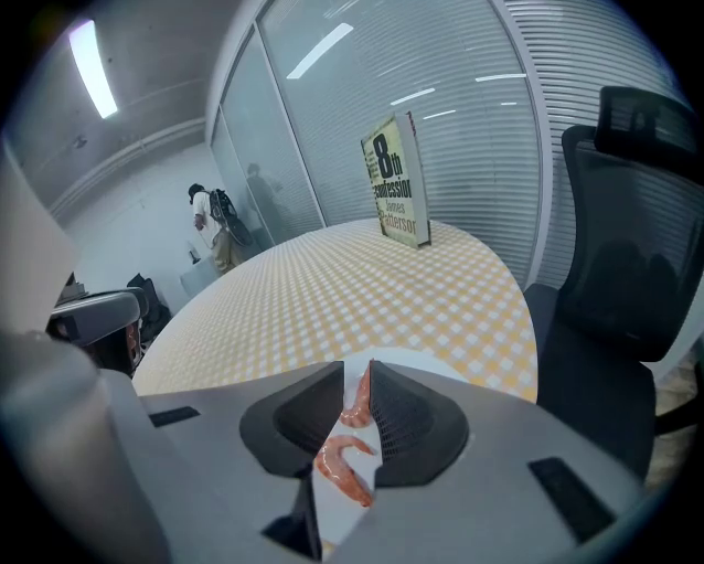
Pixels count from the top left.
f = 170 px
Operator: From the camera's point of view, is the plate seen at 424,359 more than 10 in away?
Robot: no
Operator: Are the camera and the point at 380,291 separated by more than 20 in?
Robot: no
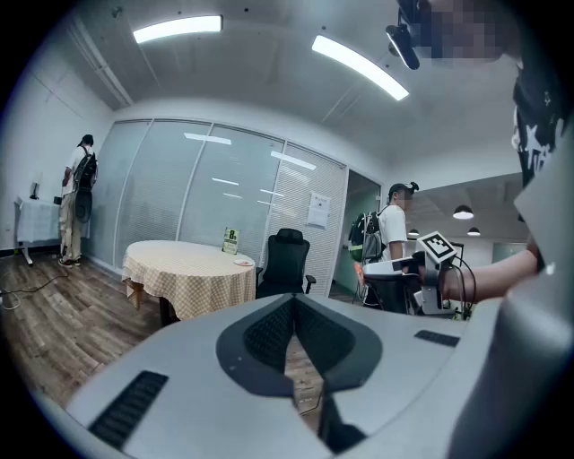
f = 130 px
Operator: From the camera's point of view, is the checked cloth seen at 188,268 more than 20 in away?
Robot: yes
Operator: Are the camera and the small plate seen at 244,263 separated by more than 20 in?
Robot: yes
